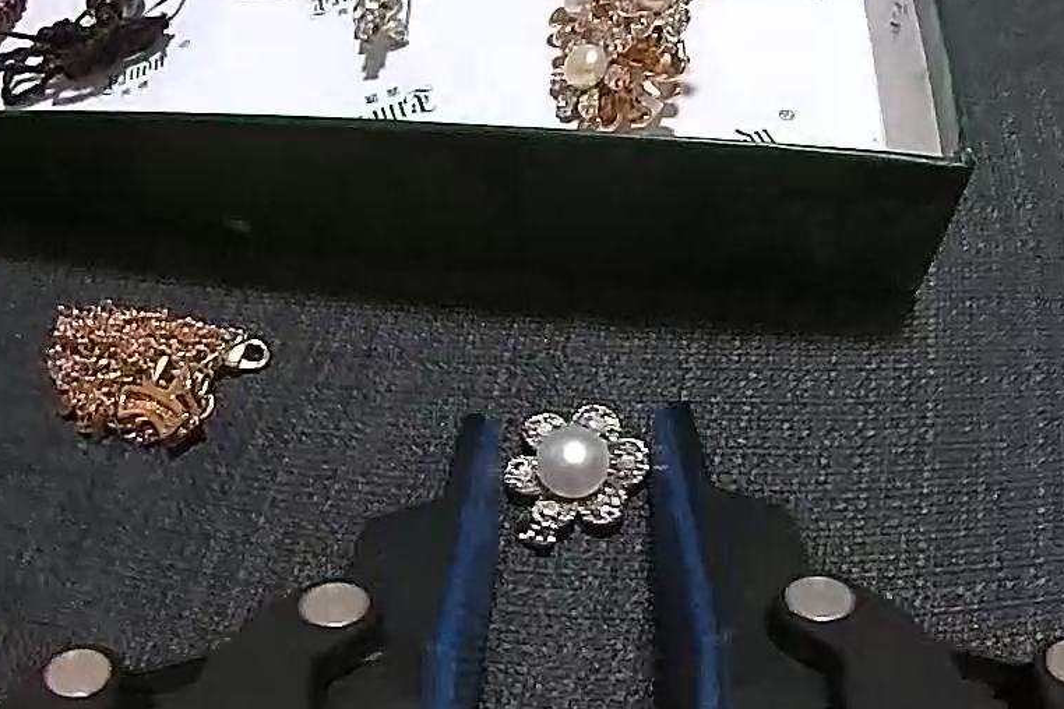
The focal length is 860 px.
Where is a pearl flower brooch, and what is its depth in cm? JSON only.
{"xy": [577, 466], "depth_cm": 12.2}
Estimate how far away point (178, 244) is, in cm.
16.0
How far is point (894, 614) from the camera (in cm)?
7.4
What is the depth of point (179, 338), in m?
0.140
